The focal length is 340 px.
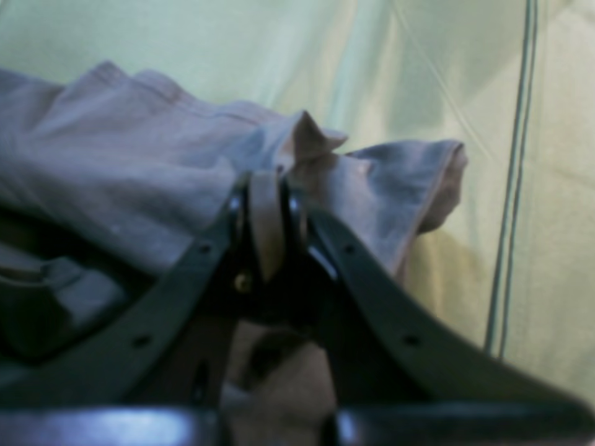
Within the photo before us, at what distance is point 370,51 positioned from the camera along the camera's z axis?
25.3 centimetres

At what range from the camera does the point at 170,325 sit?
0.06m

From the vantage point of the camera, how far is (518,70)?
0.878 feet

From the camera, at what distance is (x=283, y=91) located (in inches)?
9.06

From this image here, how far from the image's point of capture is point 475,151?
236 mm

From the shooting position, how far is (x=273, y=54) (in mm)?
240

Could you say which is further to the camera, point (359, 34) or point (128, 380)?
point (359, 34)

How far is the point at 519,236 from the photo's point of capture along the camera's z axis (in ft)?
0.71

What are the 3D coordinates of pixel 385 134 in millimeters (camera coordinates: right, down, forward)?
(58, -59, 231)

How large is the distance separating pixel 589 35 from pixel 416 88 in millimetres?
177

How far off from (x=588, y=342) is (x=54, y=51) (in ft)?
1.22

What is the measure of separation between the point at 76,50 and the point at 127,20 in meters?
0.04

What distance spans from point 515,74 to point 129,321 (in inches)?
12.31

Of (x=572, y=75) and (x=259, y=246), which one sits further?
(x=572, y=75)

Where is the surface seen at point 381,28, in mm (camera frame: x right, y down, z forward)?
(64, -149, 263)

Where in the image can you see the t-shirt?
(67, 161)

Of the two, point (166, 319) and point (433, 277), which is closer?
point (166, 319)

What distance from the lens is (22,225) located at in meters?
0.16
